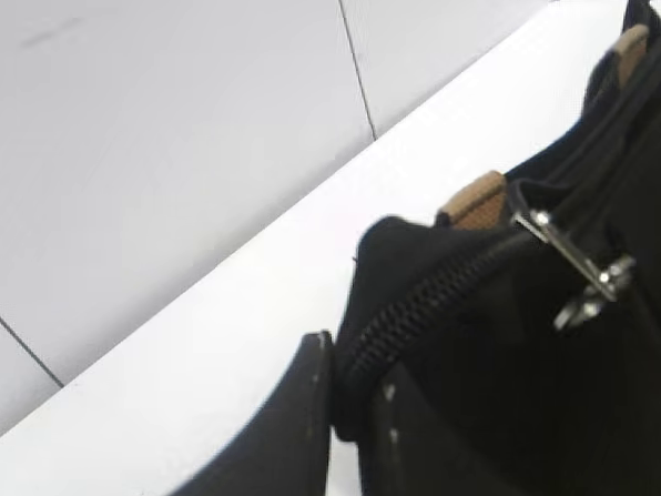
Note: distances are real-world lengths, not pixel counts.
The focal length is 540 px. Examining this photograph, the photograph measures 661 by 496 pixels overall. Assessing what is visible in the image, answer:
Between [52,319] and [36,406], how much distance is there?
0.074 m

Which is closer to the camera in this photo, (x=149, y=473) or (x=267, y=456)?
(x=267, y=456)

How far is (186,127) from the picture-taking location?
43.0cm

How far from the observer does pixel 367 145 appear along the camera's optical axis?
582mm

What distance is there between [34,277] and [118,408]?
10.8 cm

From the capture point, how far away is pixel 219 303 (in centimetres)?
43.4

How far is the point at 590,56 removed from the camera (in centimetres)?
56.2

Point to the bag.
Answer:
(501, 425)

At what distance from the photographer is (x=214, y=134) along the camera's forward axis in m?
0.449

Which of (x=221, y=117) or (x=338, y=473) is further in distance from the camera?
(x=221, y=117)

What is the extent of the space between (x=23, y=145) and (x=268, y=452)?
353 mm

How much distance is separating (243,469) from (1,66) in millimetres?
355

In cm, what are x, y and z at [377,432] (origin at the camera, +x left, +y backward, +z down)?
(-0.7, -8.1, 2.7)

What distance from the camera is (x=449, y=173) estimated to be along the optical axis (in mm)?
476

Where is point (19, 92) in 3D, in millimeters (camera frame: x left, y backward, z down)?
(197, -347, -98)

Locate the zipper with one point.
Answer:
(424, 297)

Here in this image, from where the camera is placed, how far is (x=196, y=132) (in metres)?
0.438

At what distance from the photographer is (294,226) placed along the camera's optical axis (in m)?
0.486

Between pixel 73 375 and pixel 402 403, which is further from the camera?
pixel 73 375
